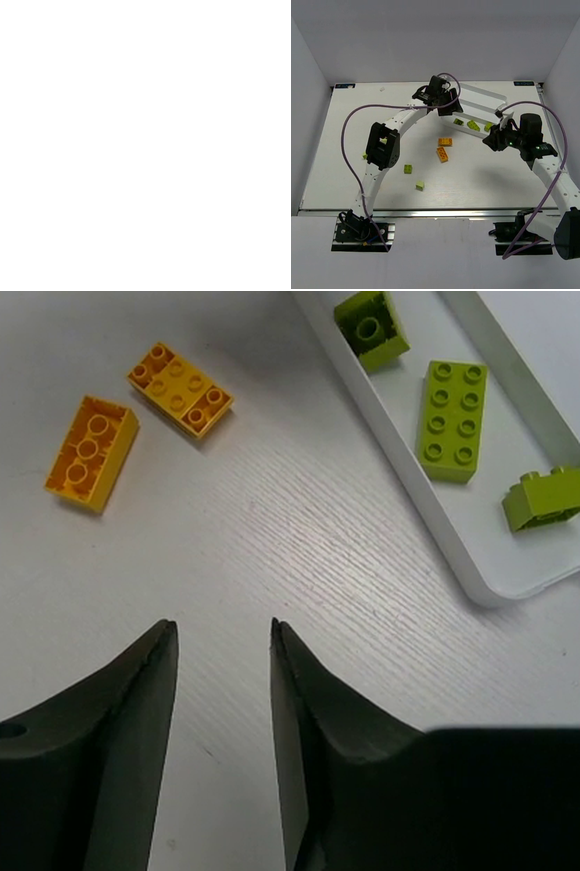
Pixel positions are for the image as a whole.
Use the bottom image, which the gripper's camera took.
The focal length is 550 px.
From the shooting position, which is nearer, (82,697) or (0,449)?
(82,697)

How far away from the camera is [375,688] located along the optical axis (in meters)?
0.30

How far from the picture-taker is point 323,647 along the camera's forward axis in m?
0.31

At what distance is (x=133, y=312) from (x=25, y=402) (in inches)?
3.70

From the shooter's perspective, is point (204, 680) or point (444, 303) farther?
point (444, 303)

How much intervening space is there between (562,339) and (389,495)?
0.14 meters

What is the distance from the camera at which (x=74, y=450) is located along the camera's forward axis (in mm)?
321

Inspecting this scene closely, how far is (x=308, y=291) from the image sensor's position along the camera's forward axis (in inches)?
12.50

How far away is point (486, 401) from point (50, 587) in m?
0.28

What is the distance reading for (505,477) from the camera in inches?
12.49

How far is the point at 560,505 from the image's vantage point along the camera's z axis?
0.28m

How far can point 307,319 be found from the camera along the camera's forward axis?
34.2cm

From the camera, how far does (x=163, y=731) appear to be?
13.2 centimetres

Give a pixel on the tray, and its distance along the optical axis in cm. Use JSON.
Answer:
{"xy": [579, 345], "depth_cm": 32.9}

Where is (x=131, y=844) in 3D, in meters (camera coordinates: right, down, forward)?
(-0.028, 0.046, 0.094)

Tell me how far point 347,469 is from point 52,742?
27.9cm

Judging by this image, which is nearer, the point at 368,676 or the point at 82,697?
the point at 82,697

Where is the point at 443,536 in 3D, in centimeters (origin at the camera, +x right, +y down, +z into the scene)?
(8.2, -2.4, 29.8)
